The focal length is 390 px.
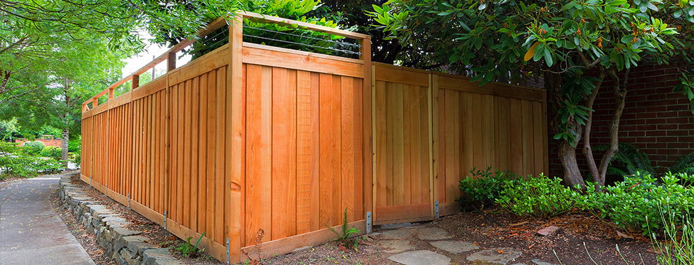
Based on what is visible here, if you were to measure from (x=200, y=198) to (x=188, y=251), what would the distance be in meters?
0.46

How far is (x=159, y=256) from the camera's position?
3334mm

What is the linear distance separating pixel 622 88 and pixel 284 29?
159 inches

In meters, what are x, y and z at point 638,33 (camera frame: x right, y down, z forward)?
(2.30, -0.78, 3.06)

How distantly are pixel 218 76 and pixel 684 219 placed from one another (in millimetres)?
3783

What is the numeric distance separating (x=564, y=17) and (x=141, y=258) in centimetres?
437

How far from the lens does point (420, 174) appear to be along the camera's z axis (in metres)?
4.33

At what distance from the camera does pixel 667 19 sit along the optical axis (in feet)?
12.9

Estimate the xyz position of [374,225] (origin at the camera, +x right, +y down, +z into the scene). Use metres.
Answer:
(0.29, 0.97, 4.07)

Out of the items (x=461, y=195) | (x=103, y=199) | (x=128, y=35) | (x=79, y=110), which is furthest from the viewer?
(x=79, y=110)

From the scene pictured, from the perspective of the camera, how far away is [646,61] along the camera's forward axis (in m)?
4.38

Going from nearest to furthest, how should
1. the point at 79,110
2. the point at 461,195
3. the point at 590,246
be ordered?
the point at 590,246, the point at 461,195, the point at 79,110

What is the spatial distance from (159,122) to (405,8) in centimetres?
310

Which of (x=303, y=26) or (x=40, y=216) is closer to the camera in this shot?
(x=303, y=26)

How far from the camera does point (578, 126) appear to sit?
452 centimetres

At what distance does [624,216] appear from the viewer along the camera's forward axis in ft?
9.90

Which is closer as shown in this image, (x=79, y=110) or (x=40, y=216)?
(x=40, y=216)

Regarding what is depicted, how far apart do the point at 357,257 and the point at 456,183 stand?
6.17 ft

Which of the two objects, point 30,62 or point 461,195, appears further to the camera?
point 30,62

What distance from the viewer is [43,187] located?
1001 cm

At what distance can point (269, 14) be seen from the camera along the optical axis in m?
3.57

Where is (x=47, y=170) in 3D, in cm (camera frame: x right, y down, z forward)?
(-1061, 136, 1373)

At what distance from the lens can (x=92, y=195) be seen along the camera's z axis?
724 centimetres
